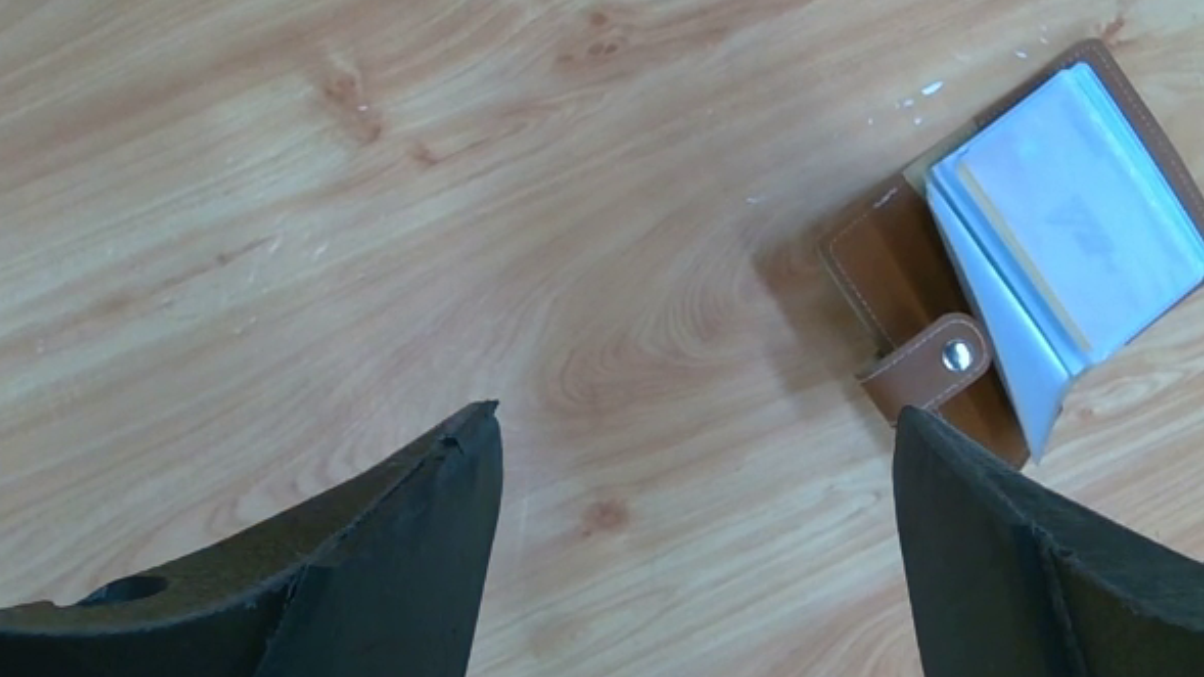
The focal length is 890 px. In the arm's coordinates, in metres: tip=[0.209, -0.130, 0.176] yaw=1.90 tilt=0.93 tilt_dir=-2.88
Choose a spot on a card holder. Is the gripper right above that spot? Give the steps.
Card holder: at (884, 254)
Going straight down, the gripper lands at: (652, 386)
Gap right in the picture ≈ 0.072 m
Gap up in the picture ≈ 0.044 m
Picture right, in the arm's axes = (cos(yaw), sin(yaw)) = (cos(1.90), sin(1.90)) = (-0.323, 0.946)
Picture up, in the arm's axes = (-sin(yaw), cos(yaw)) = (-0.946, -0.323)
Move = gap right × picture right + gap up × picture up = 0.072 × (-0.323, 0.946) + 0.044 × (-0.946, -0.323) = (-0.065, 0.054) m
Goal = tip + move = (0.209, -0.130) + (-0.065, 0.054) = (0.144, -0.076) m
Distance to move = √((-0.065)² + 0.054²) = 0.085 m
Lined up (within 0.02 m)? 0.085 ≥ 0.02, so no
